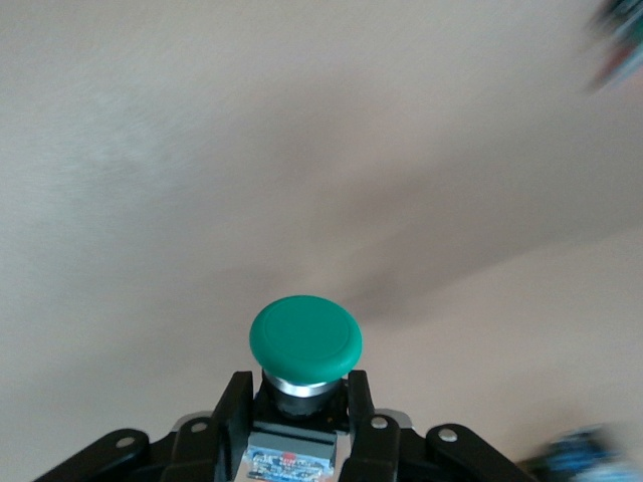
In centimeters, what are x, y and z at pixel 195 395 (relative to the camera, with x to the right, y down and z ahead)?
(-8.9, 10.3, 26.7)

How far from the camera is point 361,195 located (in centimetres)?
19.3

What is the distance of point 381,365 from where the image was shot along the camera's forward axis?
0.25m

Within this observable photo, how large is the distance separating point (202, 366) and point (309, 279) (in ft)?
0.33

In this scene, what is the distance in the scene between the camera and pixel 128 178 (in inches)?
7.68

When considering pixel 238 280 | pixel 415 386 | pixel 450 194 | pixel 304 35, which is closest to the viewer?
pixel 304 35

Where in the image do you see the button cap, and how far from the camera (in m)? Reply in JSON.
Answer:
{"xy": [305, 336], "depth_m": 0.132}

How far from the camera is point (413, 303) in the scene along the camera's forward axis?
222mm

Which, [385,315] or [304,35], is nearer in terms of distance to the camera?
[304,35]

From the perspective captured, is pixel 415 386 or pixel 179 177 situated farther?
pixel 415 386

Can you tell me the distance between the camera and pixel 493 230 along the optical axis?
19.8 centimetres

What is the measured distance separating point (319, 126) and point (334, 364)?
0.352 ft

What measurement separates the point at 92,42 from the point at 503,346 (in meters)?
0.26

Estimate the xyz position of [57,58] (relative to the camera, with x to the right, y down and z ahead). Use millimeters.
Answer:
(-118, -82, 170)

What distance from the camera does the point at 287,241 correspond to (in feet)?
0.68

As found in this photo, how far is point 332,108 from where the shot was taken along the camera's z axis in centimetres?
17.4

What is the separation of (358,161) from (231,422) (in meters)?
0.12

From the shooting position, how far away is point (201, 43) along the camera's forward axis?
16.4 cm
